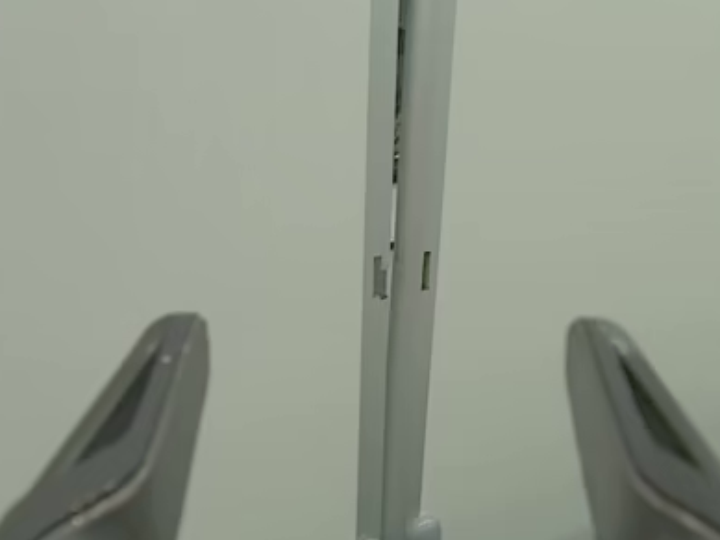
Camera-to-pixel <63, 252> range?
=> The camera is 22.5 inches from pixel <63, 252>.
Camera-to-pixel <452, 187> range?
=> The camera is 30.3 inches from pixel <452, 187>.
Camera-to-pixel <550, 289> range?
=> The camera is 34.6 inches from pixel <550, 289>.
